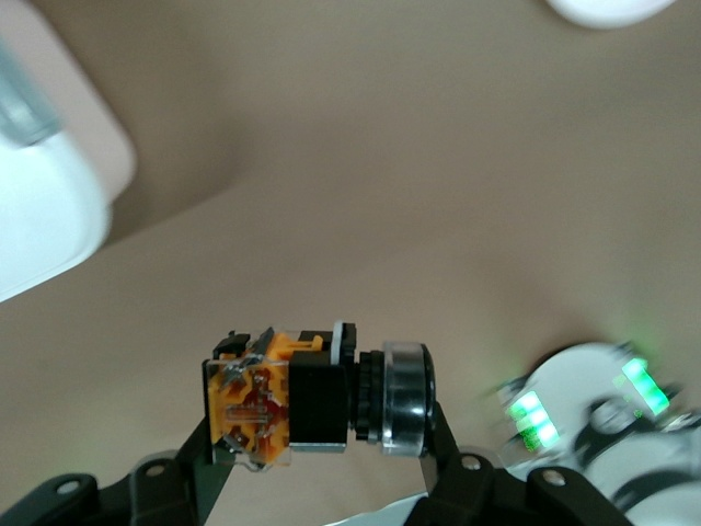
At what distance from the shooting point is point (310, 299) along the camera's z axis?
542mm

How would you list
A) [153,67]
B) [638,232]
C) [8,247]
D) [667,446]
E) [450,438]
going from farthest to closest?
1. [638,232]
2. [667,446]
3. [153,67]
4. [8,247]
5. [450,438]

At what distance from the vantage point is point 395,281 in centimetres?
53.4

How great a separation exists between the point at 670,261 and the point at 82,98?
27.10 inches

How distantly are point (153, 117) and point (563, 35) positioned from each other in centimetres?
41.4

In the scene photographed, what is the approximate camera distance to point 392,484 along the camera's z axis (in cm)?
74.6

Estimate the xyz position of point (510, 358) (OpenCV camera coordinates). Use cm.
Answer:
(22.8, 13.6, 60.9)

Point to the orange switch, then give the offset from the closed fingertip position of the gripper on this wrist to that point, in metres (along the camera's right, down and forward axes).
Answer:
(301,400), offset (-0.004, -0.021, -0.043)

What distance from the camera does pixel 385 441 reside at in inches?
4.92

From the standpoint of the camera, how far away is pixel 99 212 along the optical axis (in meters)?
0.32

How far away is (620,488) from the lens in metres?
0.45

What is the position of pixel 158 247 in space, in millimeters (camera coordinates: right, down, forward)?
(-229, -21, 496)

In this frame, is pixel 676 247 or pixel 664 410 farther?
pixel 664 410

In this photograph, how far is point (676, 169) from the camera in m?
0.48

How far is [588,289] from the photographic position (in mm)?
556

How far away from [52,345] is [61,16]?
0.40 metres

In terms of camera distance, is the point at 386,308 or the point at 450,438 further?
the point at 386,308

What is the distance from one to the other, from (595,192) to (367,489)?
23.81 inches
